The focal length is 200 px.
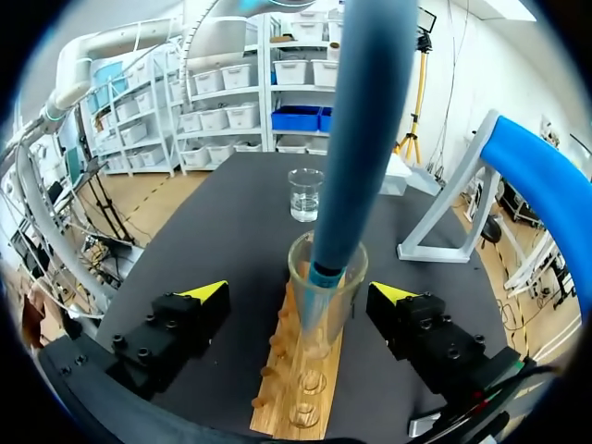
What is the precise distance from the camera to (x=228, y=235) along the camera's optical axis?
1.118ft

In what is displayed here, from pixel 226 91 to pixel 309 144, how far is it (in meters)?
1.007

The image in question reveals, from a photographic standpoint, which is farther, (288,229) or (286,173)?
(286,173)

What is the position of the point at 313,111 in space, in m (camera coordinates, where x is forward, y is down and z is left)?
(1.874, -1.113, -0.142)

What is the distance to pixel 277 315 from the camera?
22.8 centimetres

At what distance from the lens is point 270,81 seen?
141.5cm

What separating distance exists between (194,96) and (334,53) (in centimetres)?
141.2

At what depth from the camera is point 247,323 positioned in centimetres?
21.8

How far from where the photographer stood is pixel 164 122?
2.095 metres

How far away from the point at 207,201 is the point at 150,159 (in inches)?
108.18

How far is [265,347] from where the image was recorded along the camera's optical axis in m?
0.194

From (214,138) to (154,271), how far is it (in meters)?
2.276

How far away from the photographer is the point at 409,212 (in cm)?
39.1

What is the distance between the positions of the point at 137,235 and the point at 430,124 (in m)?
3.377

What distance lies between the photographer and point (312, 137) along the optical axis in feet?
6.450

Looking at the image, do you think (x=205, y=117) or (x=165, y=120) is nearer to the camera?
(x=205, y=117)

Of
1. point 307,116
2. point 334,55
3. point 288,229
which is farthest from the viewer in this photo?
point 307,116

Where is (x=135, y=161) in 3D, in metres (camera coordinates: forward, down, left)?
(2.154, -0.849, 2.565)

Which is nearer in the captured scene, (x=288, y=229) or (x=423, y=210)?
(x=288, y=229)

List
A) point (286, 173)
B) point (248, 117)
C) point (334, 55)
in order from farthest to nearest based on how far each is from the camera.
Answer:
point (248, 117) → point (334, 55) → point (286, 173)

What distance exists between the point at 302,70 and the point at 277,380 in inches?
72.47

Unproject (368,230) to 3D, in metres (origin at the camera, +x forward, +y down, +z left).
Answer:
(0.349, 0.028, -0.128)

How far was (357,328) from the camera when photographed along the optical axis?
210mm
